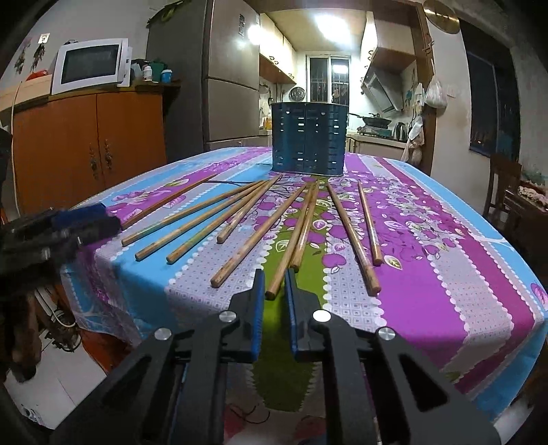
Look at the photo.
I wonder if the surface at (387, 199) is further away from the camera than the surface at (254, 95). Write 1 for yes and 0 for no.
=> 0
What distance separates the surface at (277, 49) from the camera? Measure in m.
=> 1.98
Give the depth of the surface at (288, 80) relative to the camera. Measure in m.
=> 2.82
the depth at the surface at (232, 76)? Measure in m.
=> 0.97
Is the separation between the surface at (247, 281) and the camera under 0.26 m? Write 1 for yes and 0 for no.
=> 1
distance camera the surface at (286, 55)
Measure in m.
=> 2.31
